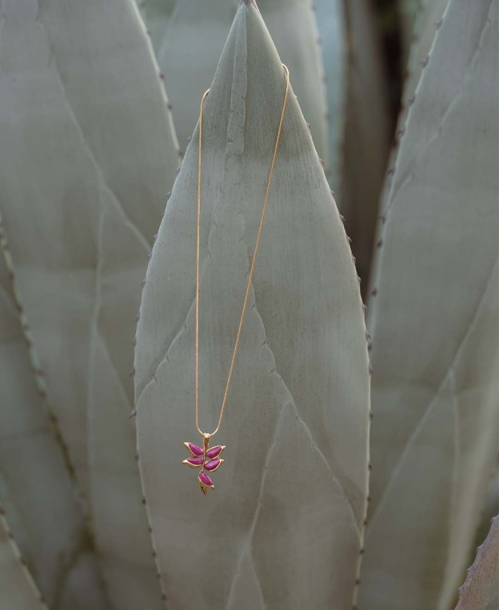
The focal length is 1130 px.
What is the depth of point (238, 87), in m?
0.579
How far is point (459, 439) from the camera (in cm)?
71.8
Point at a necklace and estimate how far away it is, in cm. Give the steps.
Pixel: (194, 451)
Edges: (203, 493), (283, 63)
Apparent span = sqrt((283 - 203)^2 + (493 - 63)^2) = 437 px
Actual span: about 24.2 cm
Distance from the camera = focal length * actual span / apparent span = 1130 * 24.2 / 437 = 62.6 cm
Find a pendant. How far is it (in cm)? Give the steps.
Pixel: (204, 461)
Edges: (203, 436), (205, 495)
Apparent span = sqrt((205 - 203)^2 + (495 - 436)^2) = 59 px
Actual span: about 3.3 cm
Distance from the camera = focal length * actual span / apparent span = 1130 * 3.3 / 59 = 63.2 cm
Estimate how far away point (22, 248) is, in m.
0.731
